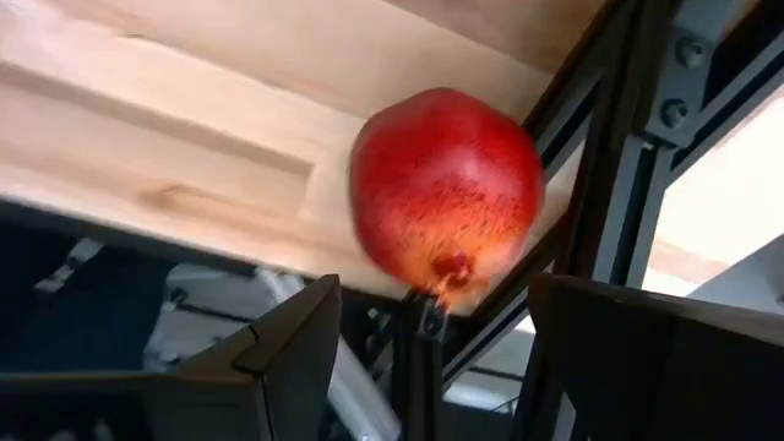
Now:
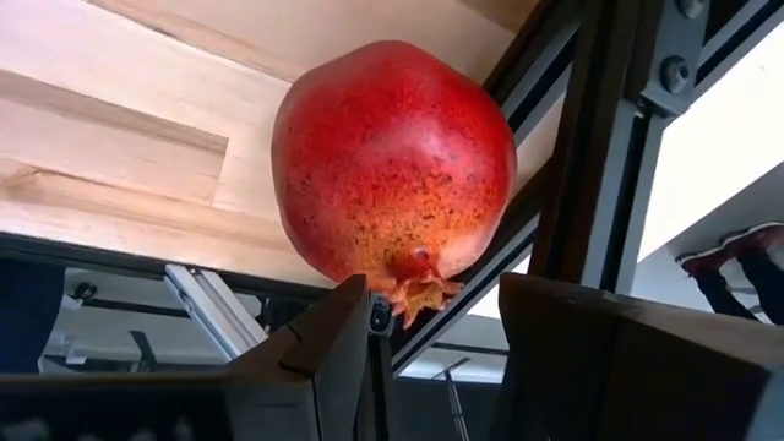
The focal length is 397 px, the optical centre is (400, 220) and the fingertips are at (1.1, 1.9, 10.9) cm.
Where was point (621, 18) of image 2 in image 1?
[632, 69]
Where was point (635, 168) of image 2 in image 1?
[643, 190]
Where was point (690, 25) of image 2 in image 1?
[691, 74]
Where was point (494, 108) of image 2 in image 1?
[527, 142]
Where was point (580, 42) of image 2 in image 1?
[601, 92]
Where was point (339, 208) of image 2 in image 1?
[397, 218]
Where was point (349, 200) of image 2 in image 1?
[404, 211]
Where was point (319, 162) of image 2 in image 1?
[383, 181]
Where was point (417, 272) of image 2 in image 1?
[456, 270]
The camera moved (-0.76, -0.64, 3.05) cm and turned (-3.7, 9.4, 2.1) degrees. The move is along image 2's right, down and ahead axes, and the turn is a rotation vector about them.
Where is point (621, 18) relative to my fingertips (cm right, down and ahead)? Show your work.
In image 1: (632, 69)
Lens distortion: small
With the camera's turn undone = (632, 69) rotated by (3.7, -9.4, -2.1) degrees = (551, 45)
Shift in x = 551 - 621 = -70 px
Pixels from centre = 551 - 400 = 151 px
Depth = (focal length * move right - pixels from centre * move ahead) / shift = (397 * (-0.76) - 151 * 3.05) / (-70) = (-301.72 - 460.55) / (-70) = -762.27 / (-70) = 10.9 cm
Right of the camera = (x - centre x) * depth / focal length = (621 - 400) * 10.9 / 397 = 6.1 cm
Down from the camera = (y - centre y) * depth / focal length = (18 - 220) * 10.9 / 397 = -5.5 cm
From the fingertips = (right, down, depth) - fingertips = (6.1, -5.5, 10.9) - (1.1, 1.9, 10.9) = (5.0, -7.4, 0.0) cm
Between the fingers? no
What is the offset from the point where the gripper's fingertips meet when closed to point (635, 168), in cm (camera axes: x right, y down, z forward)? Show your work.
In image 1: (643, 190)
Lens distortion: small
With the camera's turn undone = (643, 190) rotated by (3.7, -9.4, -2.1) degrees = (561, 160)
Shift in x = 561 - 635 = -74 px
Pixels from centre = 561 - 400 = 161 px
Depth = (focal length * move right - pixels from centre * move ahead) / shift = (397 * (-0.76) - 161 * 3.05) / (-74) = (-301.72 - 491.05) / (-74) = -792.77 / (-74) = 10.7 cm
Right of the camera = (x - centre x) * depth / focal length = (635 - 400) * 10.7 / 397 = 6.3 cm
Down from the camera = (y - centre y) * depth / focal length = (168 - 220) * 10.7 / 397 = -1.4 cm
From the fingertips = (right, down, depth) - fingertips = (6.3, -1.4, 10.7) - (1.1, 1.9, 10.9) = (5.2, -3.3, -0.2) cm
Between the fingers? no
